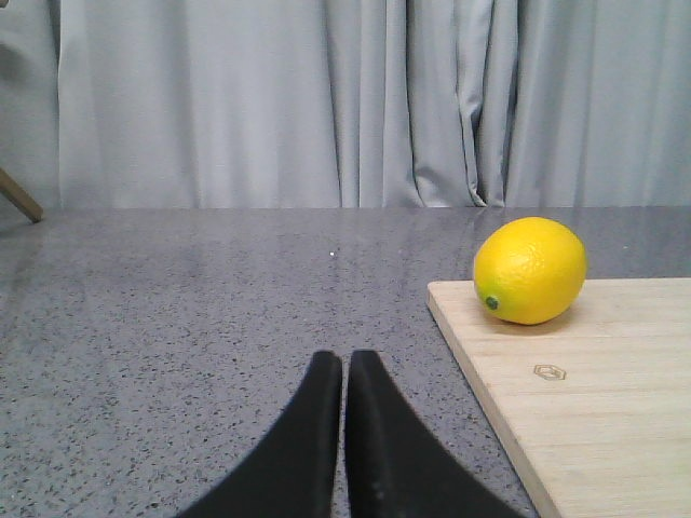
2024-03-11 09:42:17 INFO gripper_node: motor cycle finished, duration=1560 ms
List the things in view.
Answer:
Yellow rounded object, wooden board, speckled grey counter, pale curtain, dark gripper tips, part of a brown object
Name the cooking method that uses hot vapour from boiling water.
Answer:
Steaming
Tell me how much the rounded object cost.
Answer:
Can't tell from the photo
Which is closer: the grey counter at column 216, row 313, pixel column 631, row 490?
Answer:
pixel column 631, row 490
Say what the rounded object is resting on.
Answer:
A pale wooden board
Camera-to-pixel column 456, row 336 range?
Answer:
approx. 34.4cm
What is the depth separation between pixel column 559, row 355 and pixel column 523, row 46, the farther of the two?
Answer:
approx. 38.0cm
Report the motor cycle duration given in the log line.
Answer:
The motor cycle duration was 1560 ms.
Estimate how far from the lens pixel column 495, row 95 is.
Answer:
approx. 69.8cm
